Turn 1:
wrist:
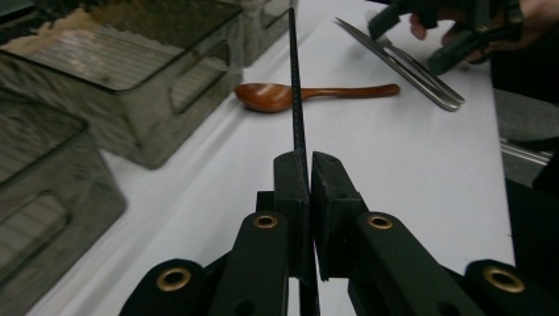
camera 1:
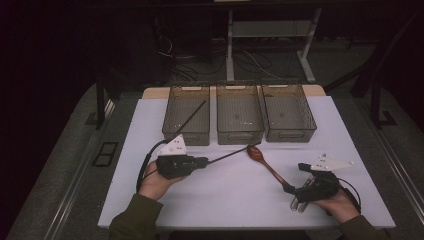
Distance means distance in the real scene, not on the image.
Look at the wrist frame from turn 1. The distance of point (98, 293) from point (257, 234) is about 6.2 inches.
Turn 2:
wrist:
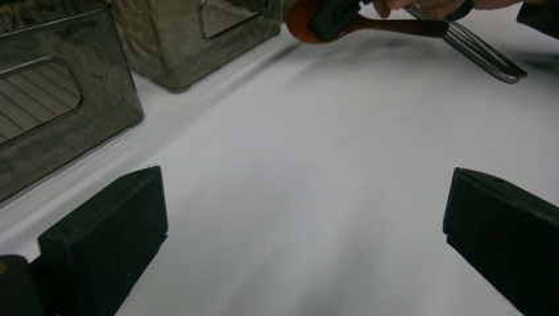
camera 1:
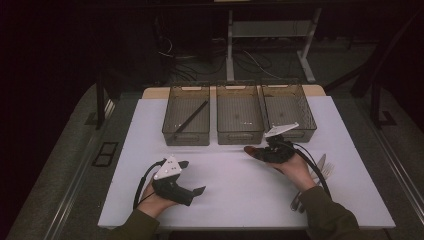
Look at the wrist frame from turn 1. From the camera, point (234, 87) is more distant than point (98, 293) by 5.2 inches.
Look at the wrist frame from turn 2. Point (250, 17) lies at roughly 10.0 inches from the camera.
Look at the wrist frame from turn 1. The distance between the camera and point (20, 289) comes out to 5.9 inches.
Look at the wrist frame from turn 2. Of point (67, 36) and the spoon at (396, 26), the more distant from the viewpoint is the spoon at (396, 26).
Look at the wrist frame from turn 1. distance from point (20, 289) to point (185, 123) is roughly 5.7 inches
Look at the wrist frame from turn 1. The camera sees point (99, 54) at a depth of 13.3 inches.
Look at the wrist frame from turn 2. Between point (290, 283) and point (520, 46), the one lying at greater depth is point (520, 46).
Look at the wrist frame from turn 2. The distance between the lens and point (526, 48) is 12.5 inches.
